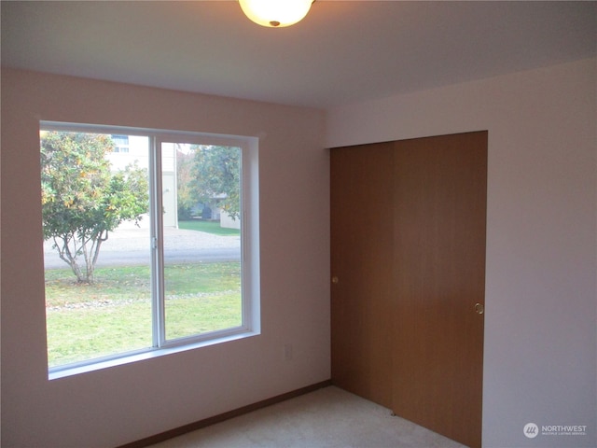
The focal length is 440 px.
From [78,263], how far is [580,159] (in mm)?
3146

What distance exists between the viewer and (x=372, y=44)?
216 cm

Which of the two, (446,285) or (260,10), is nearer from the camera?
(260,10)

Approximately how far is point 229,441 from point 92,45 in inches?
105

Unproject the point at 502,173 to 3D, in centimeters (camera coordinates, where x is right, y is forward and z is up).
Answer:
(128, 277, 32)

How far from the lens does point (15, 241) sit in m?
2.60

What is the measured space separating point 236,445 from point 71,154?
227 centimetres

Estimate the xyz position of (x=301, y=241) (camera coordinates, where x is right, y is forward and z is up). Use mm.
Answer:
(29, 3877, -152)

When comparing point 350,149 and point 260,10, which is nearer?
point 260,10

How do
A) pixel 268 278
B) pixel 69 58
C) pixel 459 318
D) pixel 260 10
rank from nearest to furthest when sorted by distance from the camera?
pixel 260 10 → pixel 69 58 → pixel 459 318 → pixel 268 278

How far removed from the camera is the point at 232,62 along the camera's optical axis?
2455 millimetres

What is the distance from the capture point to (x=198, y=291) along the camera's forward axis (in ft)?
11.5

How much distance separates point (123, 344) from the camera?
3.15m

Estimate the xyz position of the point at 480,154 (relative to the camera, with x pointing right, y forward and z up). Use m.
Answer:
(1.21, 2.92, 0.46)

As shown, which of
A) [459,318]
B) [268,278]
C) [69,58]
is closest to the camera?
[69,58]

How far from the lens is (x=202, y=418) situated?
3342mm

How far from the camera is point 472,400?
9.87ft

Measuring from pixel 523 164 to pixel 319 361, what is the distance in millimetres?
2435

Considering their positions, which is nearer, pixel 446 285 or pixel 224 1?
pixel 224 1

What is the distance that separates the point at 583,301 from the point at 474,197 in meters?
0.90

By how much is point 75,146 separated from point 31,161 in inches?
12.9

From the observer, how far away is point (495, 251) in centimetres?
283

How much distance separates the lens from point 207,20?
6.10ft
